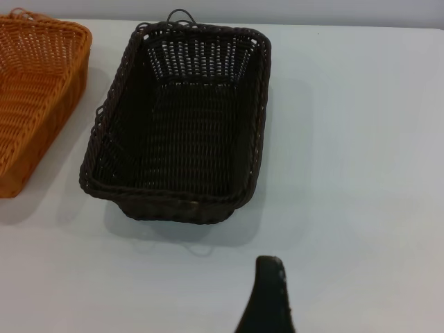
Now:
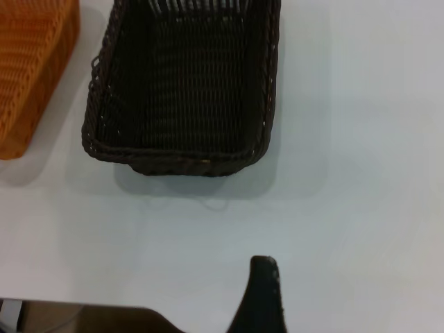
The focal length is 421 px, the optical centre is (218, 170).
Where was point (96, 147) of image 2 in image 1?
[92, 184]
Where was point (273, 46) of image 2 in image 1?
[262, 107]
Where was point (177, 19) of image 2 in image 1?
[177, 83]
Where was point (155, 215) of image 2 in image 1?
[140, 258]
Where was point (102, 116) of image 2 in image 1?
[100, 159]
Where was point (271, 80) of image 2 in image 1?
[259, 135]
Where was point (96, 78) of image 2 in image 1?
[99, 124]
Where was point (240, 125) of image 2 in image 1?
[228, 177]
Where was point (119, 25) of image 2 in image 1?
[124, 81]
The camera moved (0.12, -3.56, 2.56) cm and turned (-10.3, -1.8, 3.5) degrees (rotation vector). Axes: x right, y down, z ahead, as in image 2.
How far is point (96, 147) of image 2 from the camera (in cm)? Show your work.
Same point in image 1: (92, 184)
Lens distortion: small
With the camera's turn undone = (92, 184) rotated by (10.3, 1.8, -3.5) degrees = (104, 115)
Disparity in y = 115 - 147 = -32 px
Pixels from centre = 115 - 170 = -55 px
Depth = (focal length × move down - pixels from centre × move ahead) / disparity = (421 × (-3.56) - (-55) × 2.56) / (-32) = (-1498.76 - (-140.8)) / (-32) = -1357.96 / (-32) = 42.4 cm
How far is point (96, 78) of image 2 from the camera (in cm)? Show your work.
Same point in image 1: (99, 124)
Lens distortion: small
With the camera's turn undone = (99, 124) rotated by (10.3, 1.8, -3.5) degrees = (104, 53)
Disparity in y = 53 - 78 = -25 px
Pixels from centre = 53 - 170 = -117 px
Depth = (focal length × move down - pixels from centre × move ahead) / disparity = (421 × (-3.56) - (-117) × 2.56) / (-25) = (-1498.76 - (-299.52)) / (-25) = -1199.24 / (-25) = 48.0 cm
